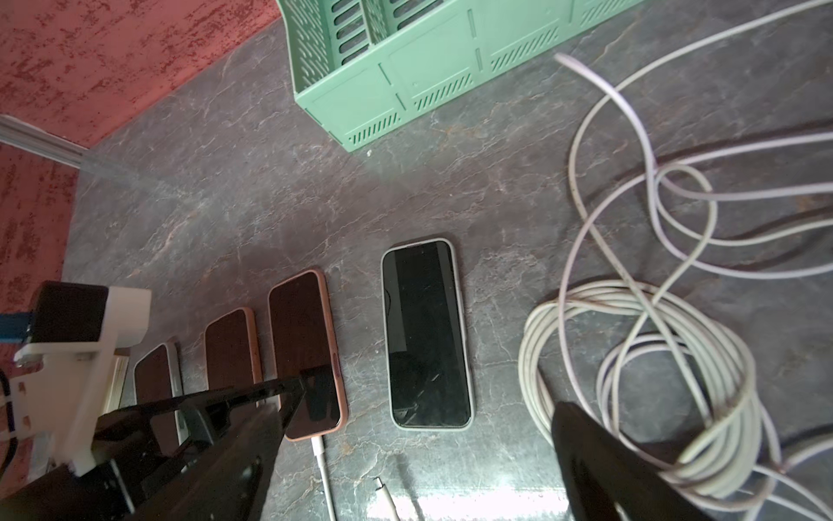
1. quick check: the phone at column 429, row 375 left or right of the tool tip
Right
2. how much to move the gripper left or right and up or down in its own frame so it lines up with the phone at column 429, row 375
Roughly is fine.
Right: 1 centimeter, down: 11 centimeters
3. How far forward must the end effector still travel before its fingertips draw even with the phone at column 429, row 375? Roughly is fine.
12 centimeters
